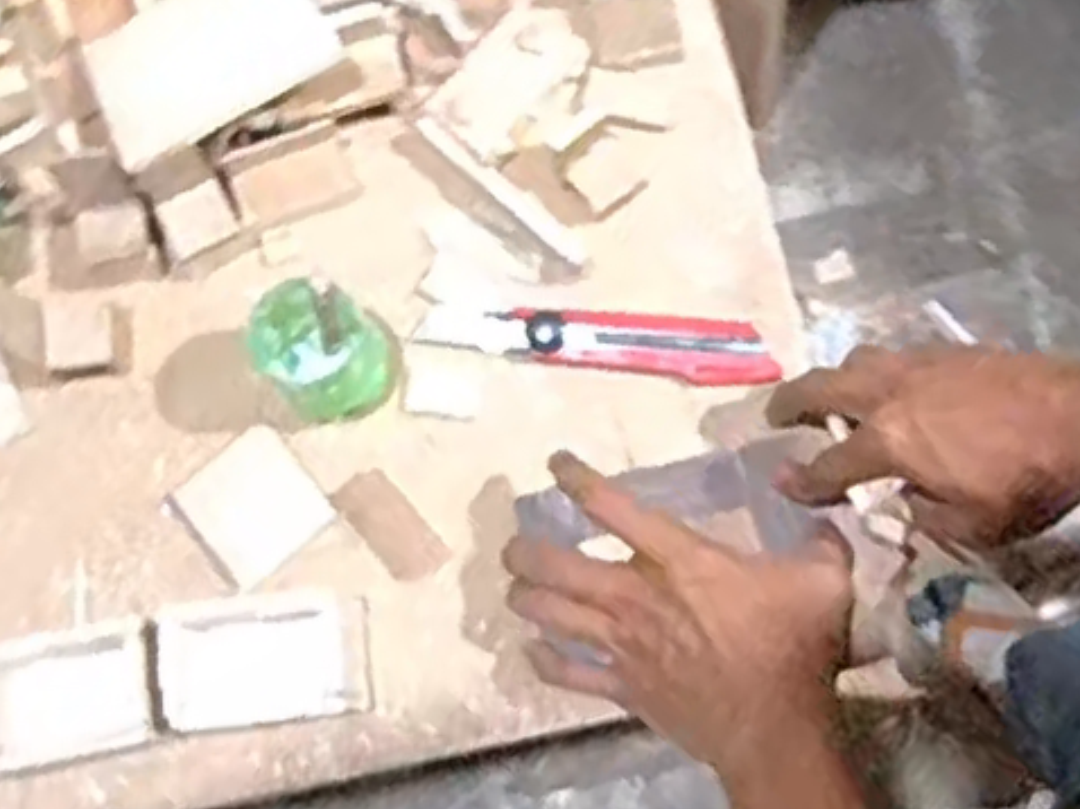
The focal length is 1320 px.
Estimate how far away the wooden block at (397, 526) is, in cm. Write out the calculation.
Edges: (351, 478), (432, 574)
Real span across the view ≈ 6.4 cm
Apparent span = sqrt((432 - 351)^2 + (574 - 478)^2) = 126 px
Depth = focal length * real span / apparent span = 1320 * 6.4 / 126 = 67.0 cm
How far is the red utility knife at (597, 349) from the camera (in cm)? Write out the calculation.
Edges: (417, 333), (780, 363)
Real span across the view ≈ 19.1 cm
Apparent span = sqrt((780 - 417)^2 + (363 - 333)^2) = 364 px
Depth = focal length * real span / apparent span = 1320 * 19.1 / 364 = 69.3 cm
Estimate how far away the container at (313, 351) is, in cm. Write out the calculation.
Edges: (264, 294), (380, 409)
Real span across the view ≈ 8.2 cm
Apparent span = sqrt((380 - 264)^2 + (409 - 294)^2) = 163 px
Depth = focal length * real span / apparent span = 1320 * 8.2 / 163 = 66.4 cm
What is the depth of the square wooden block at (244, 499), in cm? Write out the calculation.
Edges: (215, 456), (294, 557)
Real span across the view ≈ 6.7 cm
Apparent span = sqrt((294 - 215)^2 + (557 - 456)^2) = 128 px
Depth = focal length * real span / apparent span = 1320 * 6.7 / 128 = 69.1 cm
